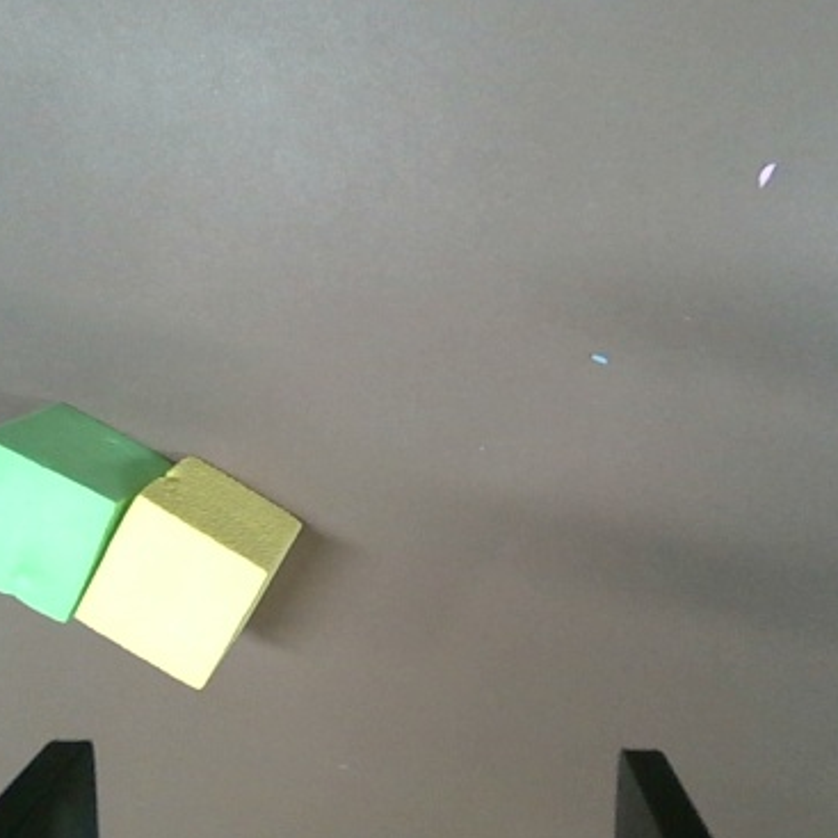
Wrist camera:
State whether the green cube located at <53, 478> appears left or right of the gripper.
Looks like left.
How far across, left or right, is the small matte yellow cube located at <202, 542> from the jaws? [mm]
It comes to 71 millimetres to the left.
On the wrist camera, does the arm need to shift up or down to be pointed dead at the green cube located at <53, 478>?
Up, in the camera frame.
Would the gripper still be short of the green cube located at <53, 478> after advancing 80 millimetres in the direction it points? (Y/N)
Y
